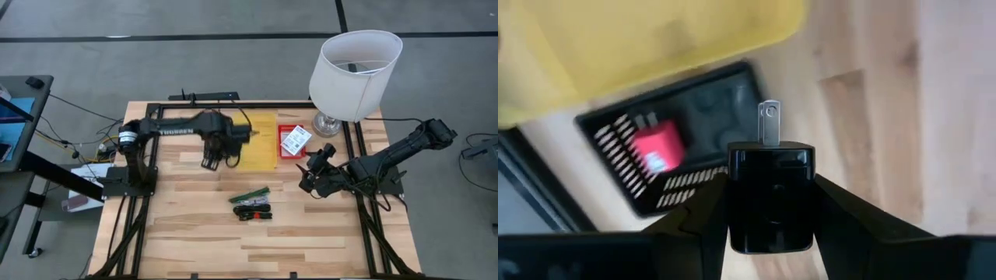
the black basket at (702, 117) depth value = 24.6 cm
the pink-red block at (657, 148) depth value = 22.7 cm
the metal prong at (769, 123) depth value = 9.5 cm
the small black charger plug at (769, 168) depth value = 8.8 cm
